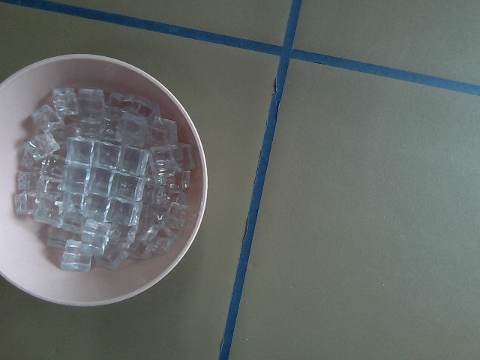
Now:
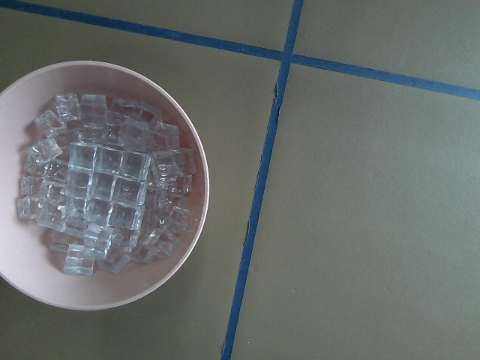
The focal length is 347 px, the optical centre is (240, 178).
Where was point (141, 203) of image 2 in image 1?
[139, 199]
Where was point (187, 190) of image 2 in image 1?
[186, 185]
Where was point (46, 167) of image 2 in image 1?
[43, 162]
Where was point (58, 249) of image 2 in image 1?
[56, 245]
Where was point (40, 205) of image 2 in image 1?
[37, 201]
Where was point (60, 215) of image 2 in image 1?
[57, 211]
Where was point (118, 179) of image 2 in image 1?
[115, 174]
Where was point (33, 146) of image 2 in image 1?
[30, 141]
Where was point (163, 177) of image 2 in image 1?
[161, 172]
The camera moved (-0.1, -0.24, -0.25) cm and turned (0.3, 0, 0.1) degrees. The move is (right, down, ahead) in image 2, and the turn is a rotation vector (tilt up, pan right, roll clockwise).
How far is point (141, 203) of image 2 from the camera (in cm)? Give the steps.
In image 1: (139, 199)
Lens distortion: small
Without the rotation = (139, 199) rotated by (-0.3, 0, -0.1) degrees = (139, 201)
Parallax in x = 139 - 141 = -2 px, too small to triangulate
Estimated depth ≈ 32.2 cm
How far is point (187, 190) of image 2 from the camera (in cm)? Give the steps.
In image 1: (186, 185)
Lens distortion: small
Without the rotation = (186, 185) rotated by (-0.3, 0, -0.1) degrees = (186, 187)
Parallax in y = 187 - 190 = -3 px, too small to triangulate
Estimated depth ≈ 32.3 cm
